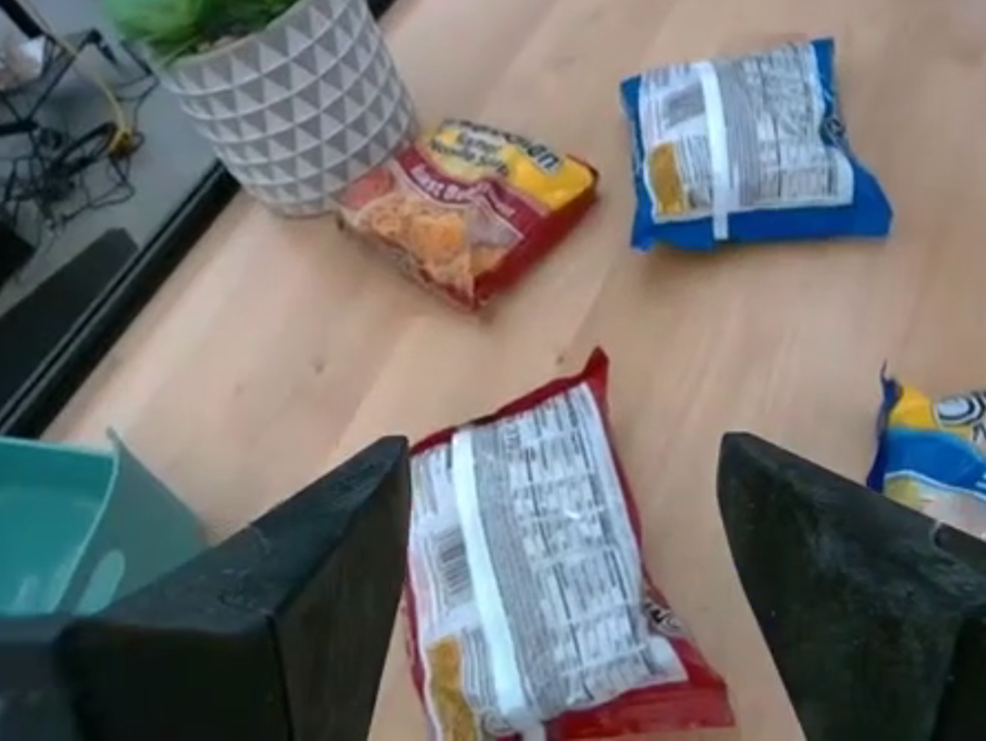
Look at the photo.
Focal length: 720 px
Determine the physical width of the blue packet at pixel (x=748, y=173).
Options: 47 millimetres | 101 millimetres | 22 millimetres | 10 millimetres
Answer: 101 millimetres
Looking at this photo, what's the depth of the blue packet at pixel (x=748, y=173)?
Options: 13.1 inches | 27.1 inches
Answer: 13.1 inches
